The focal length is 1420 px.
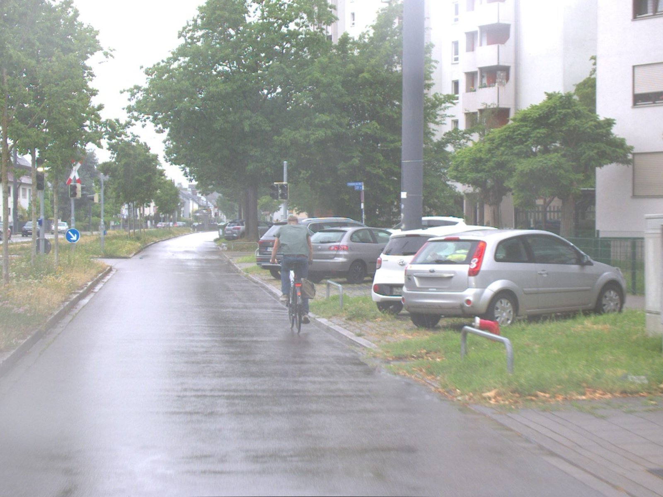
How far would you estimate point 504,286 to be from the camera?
19.9 m

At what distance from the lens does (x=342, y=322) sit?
21.8m

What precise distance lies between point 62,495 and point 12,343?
7.54 m

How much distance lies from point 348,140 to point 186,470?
68398mm

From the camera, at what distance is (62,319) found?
19.8 metres

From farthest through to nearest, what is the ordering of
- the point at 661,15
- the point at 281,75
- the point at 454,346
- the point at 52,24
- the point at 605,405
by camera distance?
the point at 281,75 → the point at 661,15 → the point at 52,24 → the point at 454,346 → the point at 605,405

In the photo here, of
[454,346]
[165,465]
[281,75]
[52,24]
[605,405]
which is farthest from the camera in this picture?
[281,75]

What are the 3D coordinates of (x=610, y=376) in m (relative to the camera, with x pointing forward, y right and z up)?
(12.97, 2.54, -1.16)

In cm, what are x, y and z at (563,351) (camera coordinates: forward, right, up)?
(1515, 247, -109)

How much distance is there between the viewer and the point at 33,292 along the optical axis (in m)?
21.7

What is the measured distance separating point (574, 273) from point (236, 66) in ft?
186

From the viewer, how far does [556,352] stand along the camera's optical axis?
15085mm

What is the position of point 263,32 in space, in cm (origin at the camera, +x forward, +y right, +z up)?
(7716, -368, 1171)

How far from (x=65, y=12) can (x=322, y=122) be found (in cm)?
4339

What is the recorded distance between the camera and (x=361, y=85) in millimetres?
76516

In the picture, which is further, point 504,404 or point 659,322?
point 659,322

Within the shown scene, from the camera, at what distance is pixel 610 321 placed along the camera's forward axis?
19041mm

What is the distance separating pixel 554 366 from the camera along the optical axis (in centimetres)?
1302

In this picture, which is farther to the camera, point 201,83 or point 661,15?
point 201,83

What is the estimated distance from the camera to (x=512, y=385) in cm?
1263

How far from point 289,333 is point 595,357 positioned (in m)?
6.19

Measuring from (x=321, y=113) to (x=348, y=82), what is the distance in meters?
2.12
